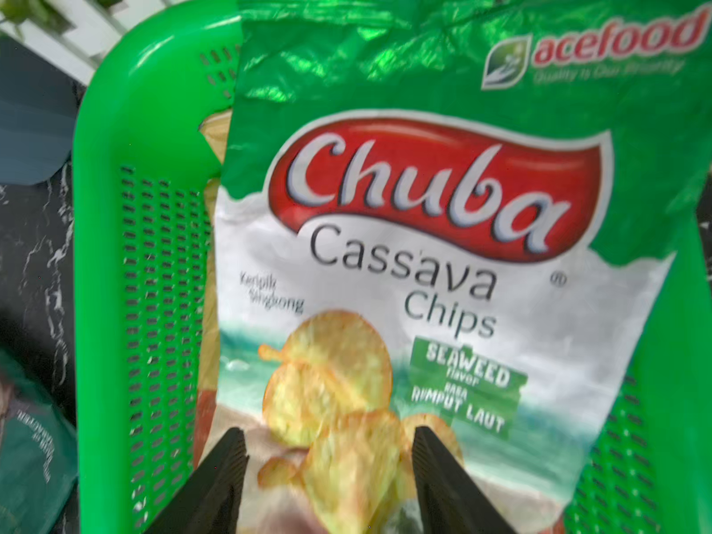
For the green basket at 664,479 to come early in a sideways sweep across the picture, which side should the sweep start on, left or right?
Right
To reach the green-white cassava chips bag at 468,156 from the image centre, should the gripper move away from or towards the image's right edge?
Towards
